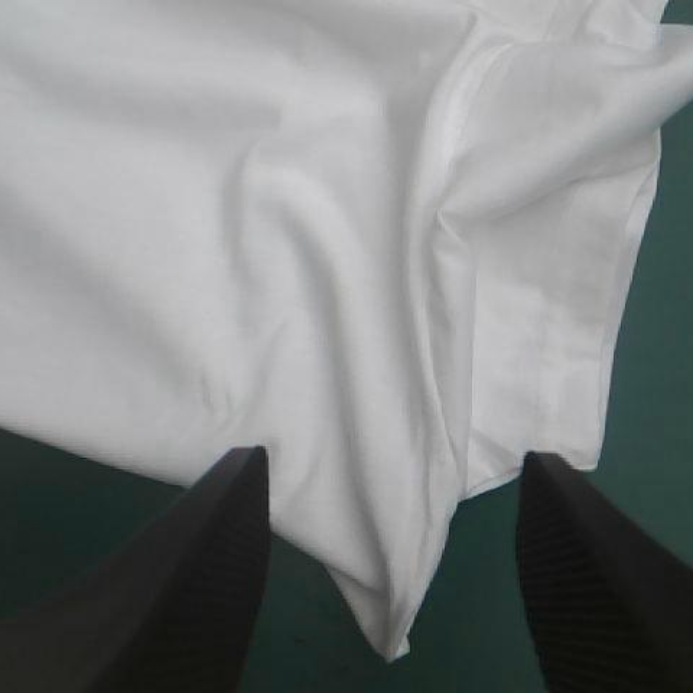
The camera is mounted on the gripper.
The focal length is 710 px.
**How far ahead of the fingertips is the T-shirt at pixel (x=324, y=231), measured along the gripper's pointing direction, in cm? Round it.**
18 cm in the pointing direction.

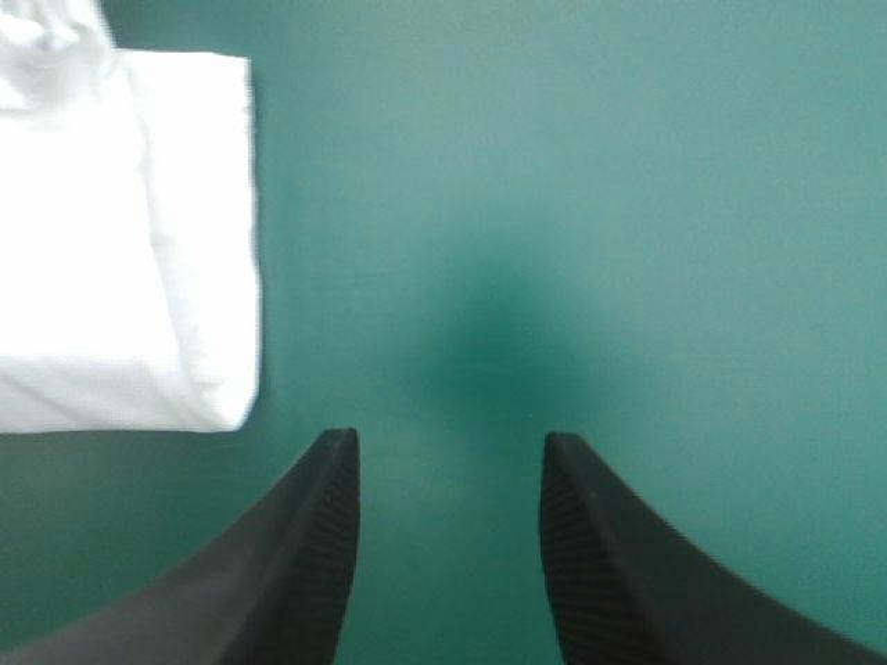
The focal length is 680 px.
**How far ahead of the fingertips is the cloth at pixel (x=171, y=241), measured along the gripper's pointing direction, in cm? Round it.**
12 cm in the pointing direction.

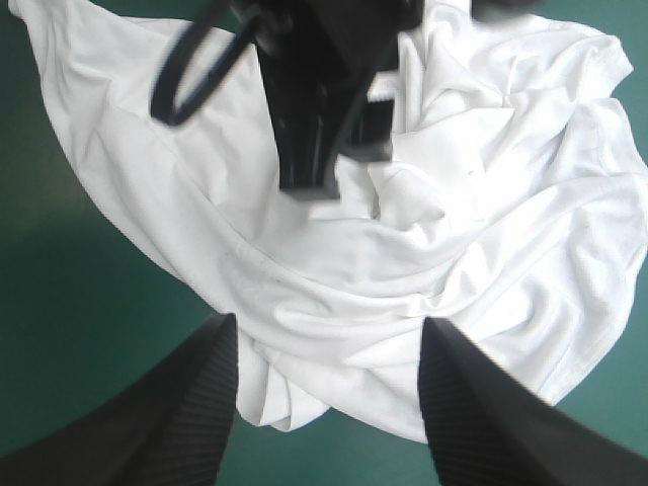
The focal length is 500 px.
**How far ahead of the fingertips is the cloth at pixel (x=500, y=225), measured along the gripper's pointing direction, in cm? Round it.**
24 cm in the pointing direction.

